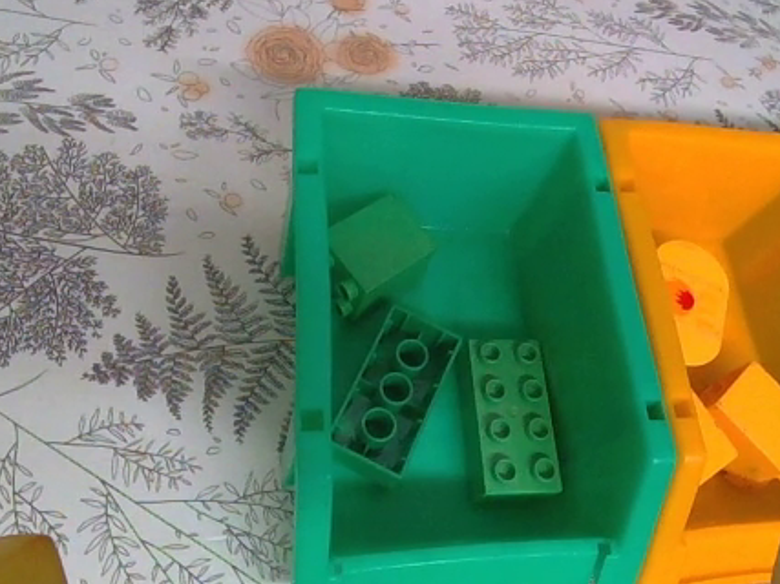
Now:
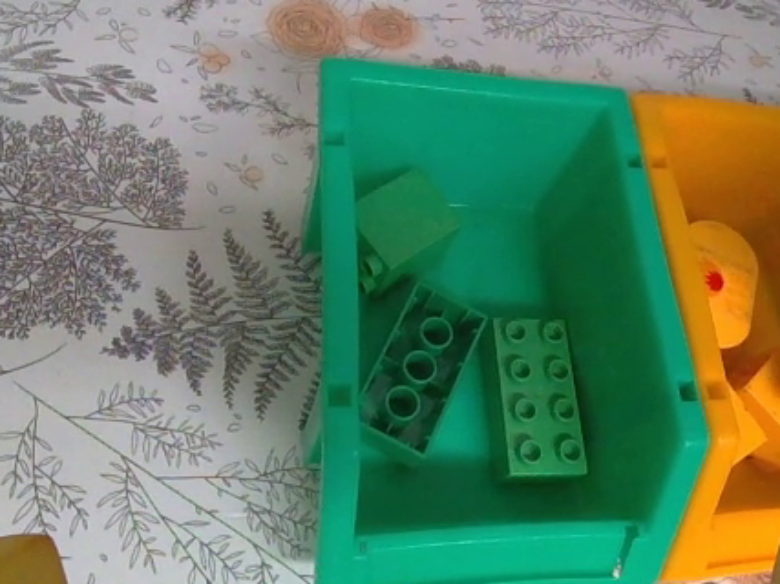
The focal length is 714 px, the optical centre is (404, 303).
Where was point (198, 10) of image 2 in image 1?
[178, 39]
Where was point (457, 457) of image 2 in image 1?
[433, 477]
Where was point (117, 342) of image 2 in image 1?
[98, 367]
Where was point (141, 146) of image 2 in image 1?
[121, 174]
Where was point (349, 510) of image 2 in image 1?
[323, 531]
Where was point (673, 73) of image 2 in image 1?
[645, 95]
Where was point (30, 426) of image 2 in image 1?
[10, 452]
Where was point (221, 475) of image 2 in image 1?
[201, 498]
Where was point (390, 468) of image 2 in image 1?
[366, 489]
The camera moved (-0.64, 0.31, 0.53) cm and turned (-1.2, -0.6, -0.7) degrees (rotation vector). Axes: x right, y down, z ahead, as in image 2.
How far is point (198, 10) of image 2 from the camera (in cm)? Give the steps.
In image 1: (178, 39)
Lens distortion: small
Corrected for the turn = (178, 39) rotated by (1.2, 0.6, 0.7) degrees = (188, 20)
Parallax in x = 188 - 198 = -10 px
Pixels from centre = 188 - 404 = -216 px
Depth = (focal length · move right - pixels from centre · move ahead) / parallax = (714 · (-0.64) - (-216) · 0.53) / (-10) = (-456.96 - (-114.48)) / (-10) = -342.48 / (-10) = 34.2 cm
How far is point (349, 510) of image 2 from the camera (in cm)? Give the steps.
In image 1: (323, 531)
Lens distortion: small
Corrected for the turn = (323, 531) rotated by (1.2, 0.6, 0.7) degrees = (328, 513)
Parallax in x = 328 - 349 = -21 px
Pixels from centre = 328 - 404 = -76 px
Depth = (focal length · move right - pixels from centre · move ahead) / parallax = (714 · (-0.64) - (-76) · 0.53) / (-21) = (-456.96 - (-40.28)) / (-21) = -416.68 / (-21) = 19.8 cm
